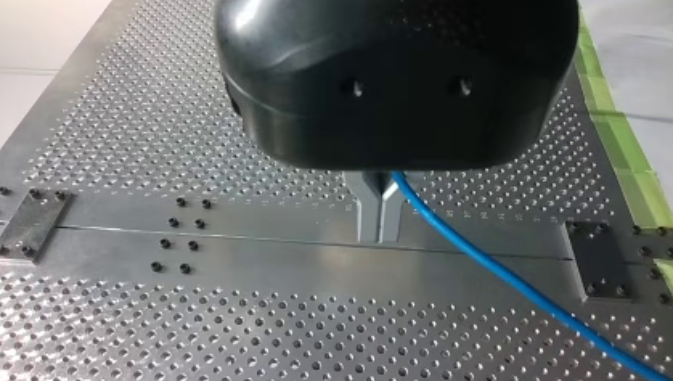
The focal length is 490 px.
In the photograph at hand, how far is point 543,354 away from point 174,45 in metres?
0.693

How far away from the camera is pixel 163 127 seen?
2.194 ft

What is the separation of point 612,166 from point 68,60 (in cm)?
80.3

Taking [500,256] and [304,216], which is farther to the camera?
[304,216]

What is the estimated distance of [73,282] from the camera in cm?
50.4

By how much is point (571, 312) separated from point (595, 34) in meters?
0.572

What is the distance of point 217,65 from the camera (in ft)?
2.521

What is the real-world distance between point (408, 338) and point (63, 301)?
1.131 ft

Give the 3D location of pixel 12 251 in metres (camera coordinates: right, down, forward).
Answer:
(-0.348, 0.066, 0.527)

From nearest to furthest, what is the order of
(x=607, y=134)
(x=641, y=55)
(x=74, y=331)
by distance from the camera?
(x=74, y=331) < (x=607, y=134) < (x=641, y=55)

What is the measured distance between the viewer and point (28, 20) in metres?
0.857

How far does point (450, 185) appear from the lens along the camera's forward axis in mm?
602

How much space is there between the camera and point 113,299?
0.492m

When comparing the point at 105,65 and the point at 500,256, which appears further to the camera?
the point at 105,65

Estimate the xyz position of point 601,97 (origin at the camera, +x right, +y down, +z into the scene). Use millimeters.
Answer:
(392, -138, 725)

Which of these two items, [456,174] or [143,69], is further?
[143,69]

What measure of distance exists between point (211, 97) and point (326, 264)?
335 mm

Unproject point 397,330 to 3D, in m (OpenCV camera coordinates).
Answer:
(0.060, 0.136, 0.471)

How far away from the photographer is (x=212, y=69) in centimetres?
76.0

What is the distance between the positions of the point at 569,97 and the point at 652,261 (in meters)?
0.290

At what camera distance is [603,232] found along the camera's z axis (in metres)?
0.551

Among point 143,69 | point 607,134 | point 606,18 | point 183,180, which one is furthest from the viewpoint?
point 606,18

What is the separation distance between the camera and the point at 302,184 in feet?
1.975
